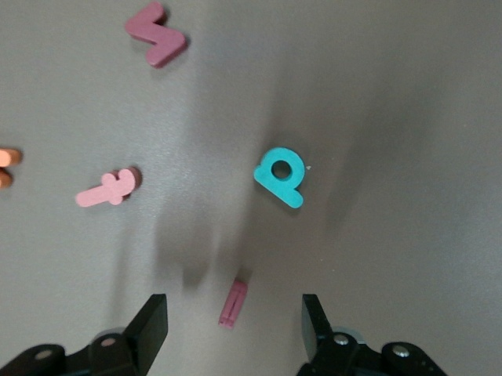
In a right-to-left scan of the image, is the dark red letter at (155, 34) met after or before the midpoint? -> after
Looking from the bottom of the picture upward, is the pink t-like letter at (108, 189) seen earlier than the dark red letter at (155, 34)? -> yes
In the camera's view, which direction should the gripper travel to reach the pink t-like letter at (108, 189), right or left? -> left
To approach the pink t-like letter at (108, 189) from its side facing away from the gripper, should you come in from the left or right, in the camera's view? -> left
